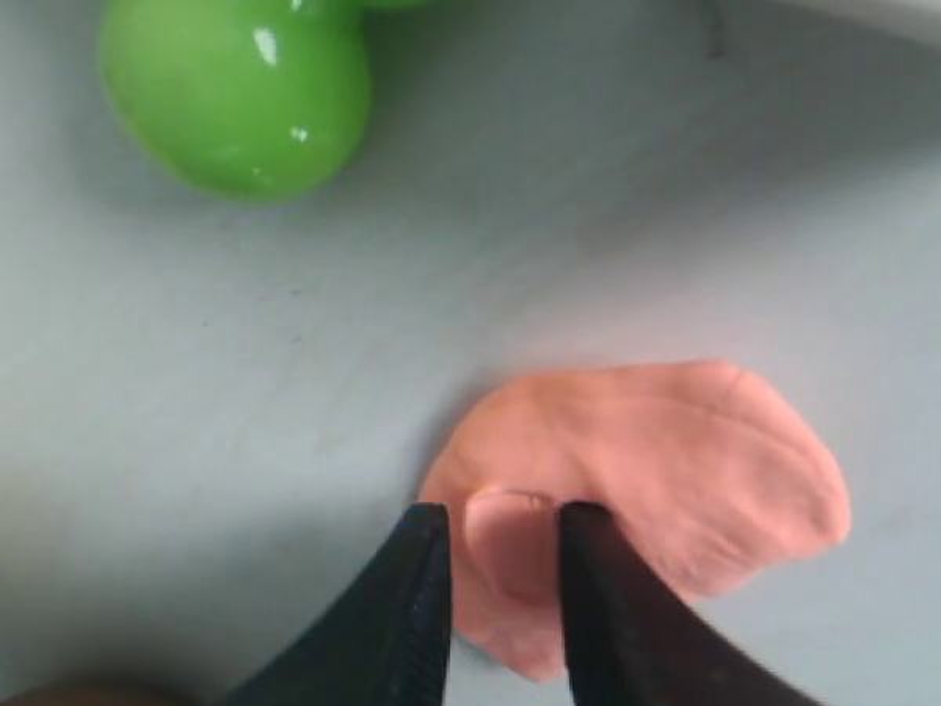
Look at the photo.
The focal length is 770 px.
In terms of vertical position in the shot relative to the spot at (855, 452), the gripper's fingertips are further down.
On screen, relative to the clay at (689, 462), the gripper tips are lower.
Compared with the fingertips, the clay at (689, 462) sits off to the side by 2.5 cm right.
